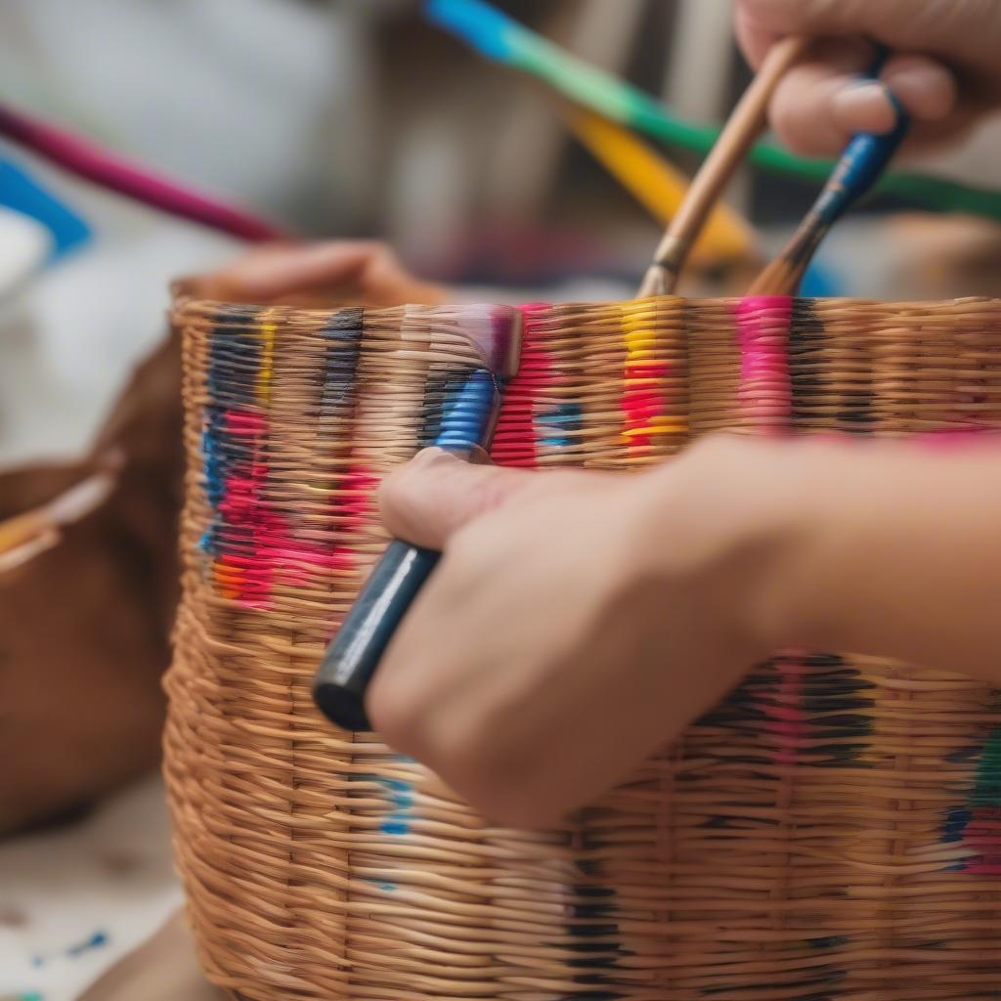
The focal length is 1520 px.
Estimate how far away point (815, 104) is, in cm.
54.2
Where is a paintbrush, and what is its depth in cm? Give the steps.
Position in the image: (412, 558)
Opposite edges: (330, 718), (513, 309)
Apparent size = √((513 - 330)² + (718 - 309)²) = 448 px
True size ≈ 12.0 cm
Depth = focal length × true size / apparent size = 1520 × 12.0 / 448 = 40.7 cm
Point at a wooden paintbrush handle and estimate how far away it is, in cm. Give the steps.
Position in the image: (719, 166)
Opposite edges: (641, 296), (794, 36)
Apparent size = √((794 - 641)² + (296 - 36)²) = 302 px
True size ≈ 10.4 cm
Depth = focal length × true size / apparent size = 1520 × 10.4 / 302 = 52.3 cm
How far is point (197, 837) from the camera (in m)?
0.491
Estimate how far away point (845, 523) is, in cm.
36.1
